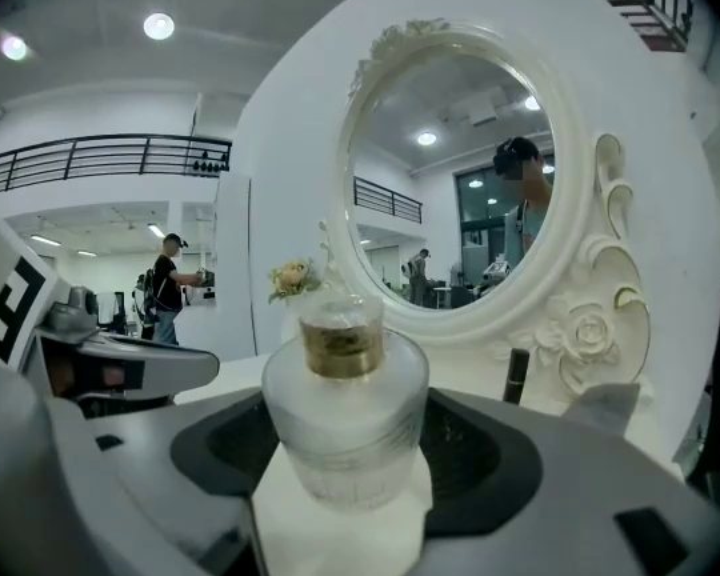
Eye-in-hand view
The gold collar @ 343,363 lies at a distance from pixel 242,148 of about 2.84 metres.
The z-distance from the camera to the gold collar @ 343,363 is 0.06 metres.
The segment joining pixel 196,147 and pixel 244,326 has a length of 3.89 metres.
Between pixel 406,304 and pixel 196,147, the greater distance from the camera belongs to pixel 196,147.
